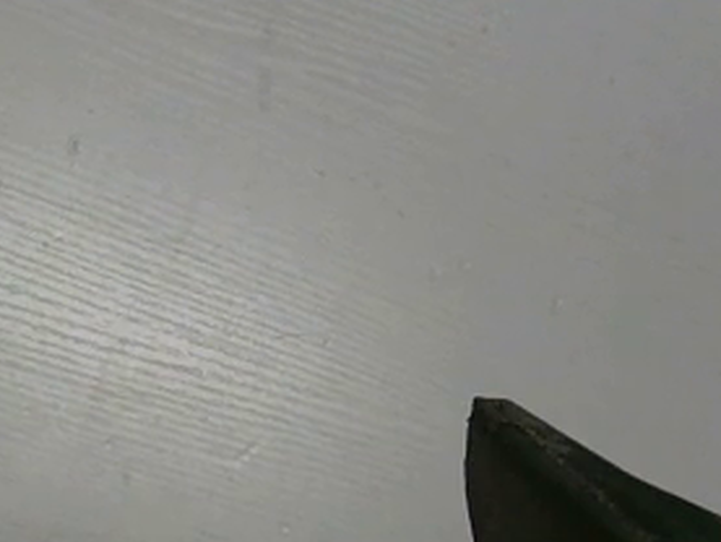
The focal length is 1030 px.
- Along the viewing direction, how far away is the spot at (x=196, y=264)?
- 310 millimetres
- Guess how far the spot at (x=118, y=63) is from the lens.
- 313 millimetres
- How far away from the viewer does the spot at (x=162, y=407) sit?
- 297 millimetres
